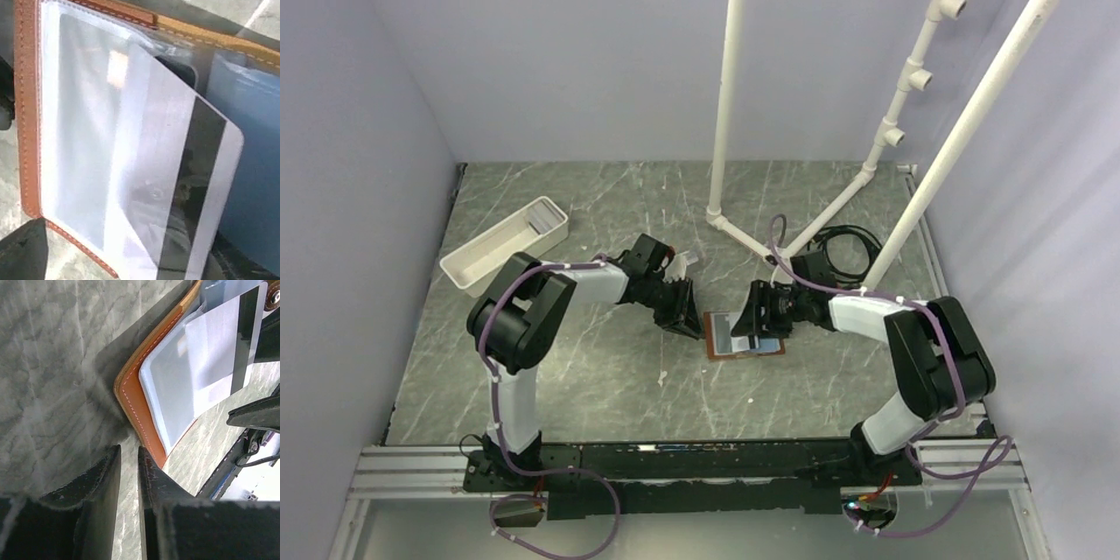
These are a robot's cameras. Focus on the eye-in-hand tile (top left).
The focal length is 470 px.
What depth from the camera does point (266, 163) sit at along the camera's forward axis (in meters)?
0.124

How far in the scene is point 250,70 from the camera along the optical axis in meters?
0.121

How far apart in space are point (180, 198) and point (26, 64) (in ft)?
0.260

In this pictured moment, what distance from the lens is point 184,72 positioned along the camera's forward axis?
0.434 feet

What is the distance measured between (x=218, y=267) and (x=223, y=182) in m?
0.021

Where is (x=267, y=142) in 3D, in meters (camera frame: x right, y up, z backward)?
(0.033, -0.001, -0.123)

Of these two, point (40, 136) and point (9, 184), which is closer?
point (40, 136)

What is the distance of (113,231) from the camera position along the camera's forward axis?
168 millimetres

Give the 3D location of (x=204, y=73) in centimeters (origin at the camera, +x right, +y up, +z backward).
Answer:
(1.7, 1.8, -12.9)

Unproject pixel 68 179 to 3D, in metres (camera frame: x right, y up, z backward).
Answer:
(-0.028, -0.016, -0.183)

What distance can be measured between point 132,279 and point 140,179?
1.51 inches

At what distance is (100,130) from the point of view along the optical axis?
0.161 m

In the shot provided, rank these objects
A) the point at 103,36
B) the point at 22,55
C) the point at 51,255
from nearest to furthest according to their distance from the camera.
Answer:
the point at 103,36, the point at 22,55, the point at 51,255

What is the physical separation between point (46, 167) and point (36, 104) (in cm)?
2.7

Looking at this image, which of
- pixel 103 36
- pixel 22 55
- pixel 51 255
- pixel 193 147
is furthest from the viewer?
pixel 51 255

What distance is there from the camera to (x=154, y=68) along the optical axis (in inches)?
5.27

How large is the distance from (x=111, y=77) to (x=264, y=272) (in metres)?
0.079

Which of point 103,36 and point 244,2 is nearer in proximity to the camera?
point 244,2

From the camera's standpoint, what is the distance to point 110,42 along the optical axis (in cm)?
14.6

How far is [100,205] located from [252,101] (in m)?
0.074

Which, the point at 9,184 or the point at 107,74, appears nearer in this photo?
the point at 107,74

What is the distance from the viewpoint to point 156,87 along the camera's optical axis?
0.441ft

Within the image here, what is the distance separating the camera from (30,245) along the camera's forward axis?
0.422 feet
